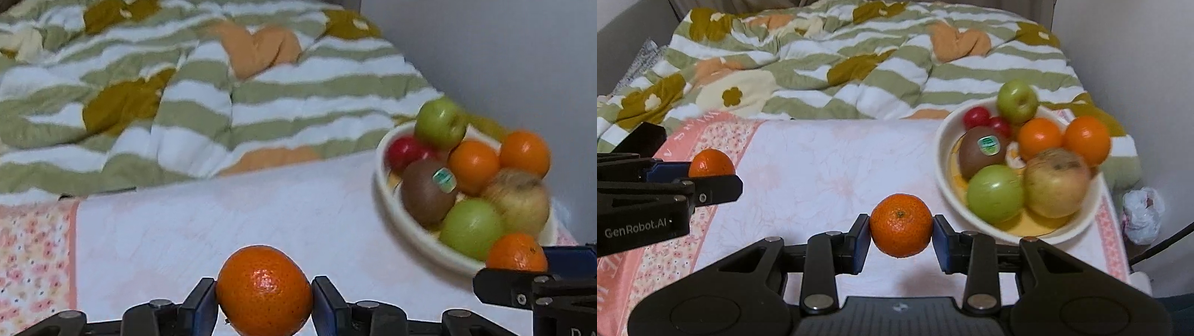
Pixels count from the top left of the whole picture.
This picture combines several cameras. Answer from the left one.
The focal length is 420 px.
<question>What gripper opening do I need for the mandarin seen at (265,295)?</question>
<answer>About 31 mm</answer>
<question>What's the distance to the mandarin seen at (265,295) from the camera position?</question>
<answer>About 134 mm</answer>
